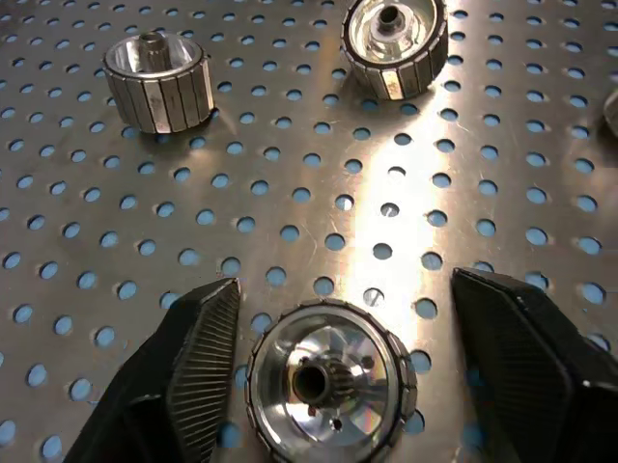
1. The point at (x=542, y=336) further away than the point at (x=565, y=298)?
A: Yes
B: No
B
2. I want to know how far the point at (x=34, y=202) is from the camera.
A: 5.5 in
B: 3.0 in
A
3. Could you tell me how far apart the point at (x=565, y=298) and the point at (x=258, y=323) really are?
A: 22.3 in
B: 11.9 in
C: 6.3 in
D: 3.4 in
D
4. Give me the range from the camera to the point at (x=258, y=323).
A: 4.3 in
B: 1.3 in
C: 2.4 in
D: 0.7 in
A
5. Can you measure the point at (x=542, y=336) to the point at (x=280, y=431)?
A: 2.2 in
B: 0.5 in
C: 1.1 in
A
